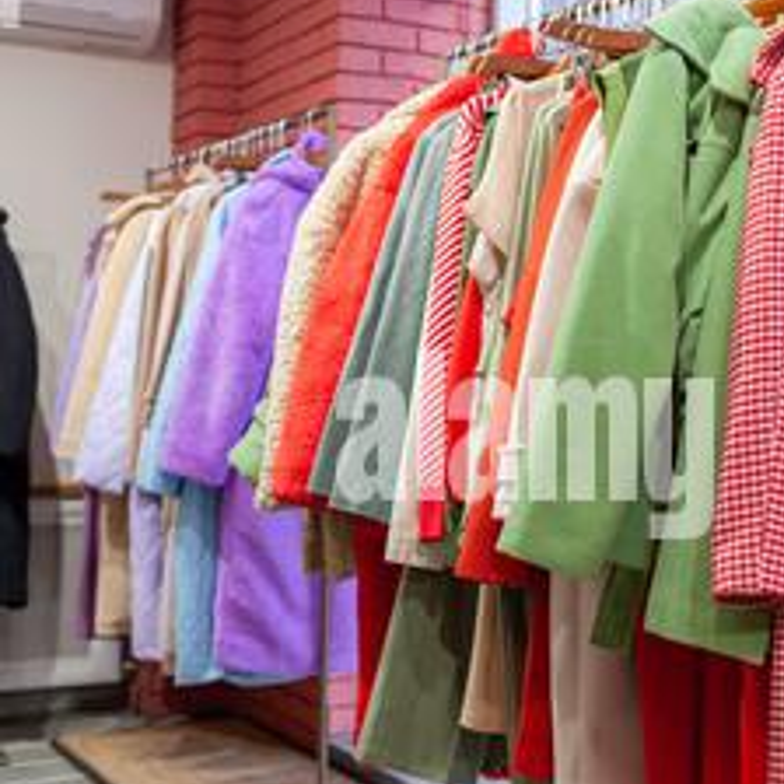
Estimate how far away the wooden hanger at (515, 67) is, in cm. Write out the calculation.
Edges: (473, 66), (555, 68)
Physical size ≈ 13.3 cm
Apparent size = √((555 - 473)² + (68 - 66)²) = 82 px
Focal length ≈ 1500 px
Depth = focal length · physical size / apparent size = 1500 · 13.3 / 82 = 243.3 cm
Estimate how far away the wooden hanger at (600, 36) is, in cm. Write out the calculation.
Edges: (539, 27), (646, 45)
Physical size ≈ 16.4 cm
Apparent size = √((646 - 539)² + (45 - 27)²) = 109 px
Depth = focal length · physical size / apparent size = 1500 · 16.4 / 109 = 225.7 cm
